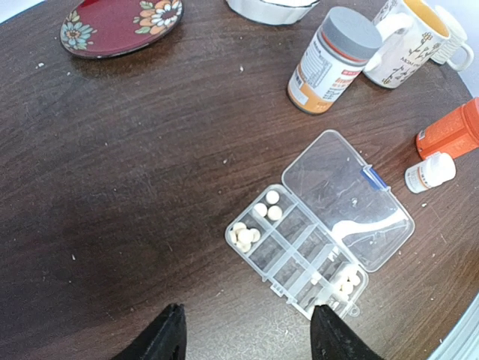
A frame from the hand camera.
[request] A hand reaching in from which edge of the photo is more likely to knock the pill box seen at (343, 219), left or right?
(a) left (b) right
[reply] b
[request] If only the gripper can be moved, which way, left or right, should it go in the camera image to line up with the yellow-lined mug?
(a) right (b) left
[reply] a
